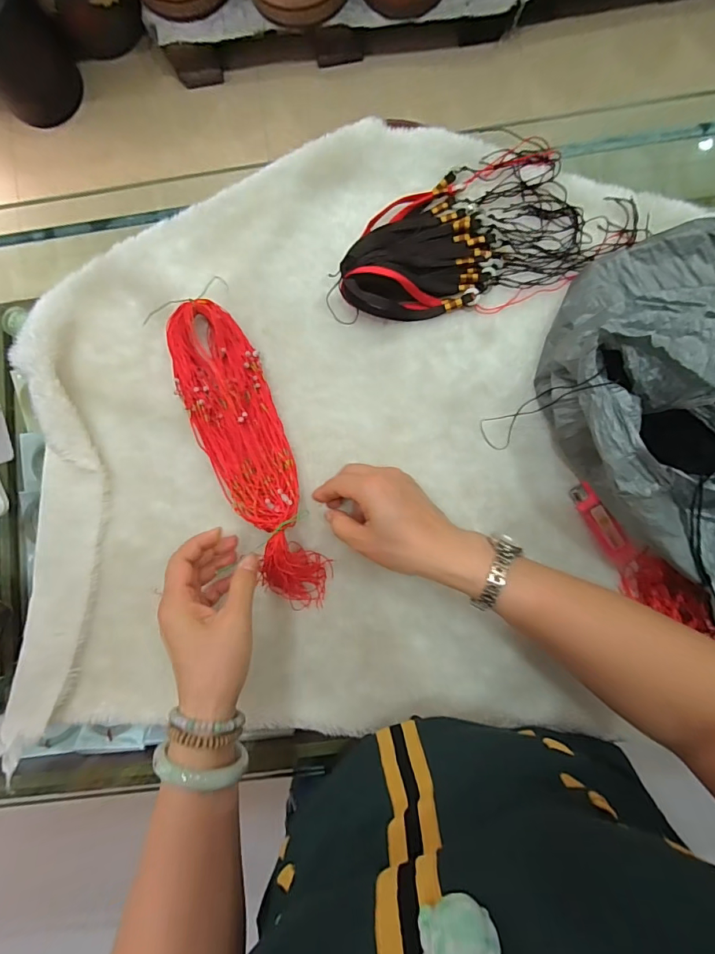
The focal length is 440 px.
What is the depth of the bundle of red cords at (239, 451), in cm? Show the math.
Opposite edges: (191, 299), (298, 607)
True size ≈ 29.4 cm
Size in pixels = √((298 - 191)² + (607 - 299)²) = 326 px
Depth = focal length · true size / size in pixels = 440 · 29.4 / 326 = 39.7 cm
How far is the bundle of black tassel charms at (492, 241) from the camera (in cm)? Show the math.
Opposite edges: (355, 309), (631, 200)
True size ≈ 26.9 cm
Size in pixels = √((631 - 355)² + (309 - 200)²) = 297 px
Depth = focal length · true size / size in pixels = 440 · 26.9 / 297 = 39.9 cm
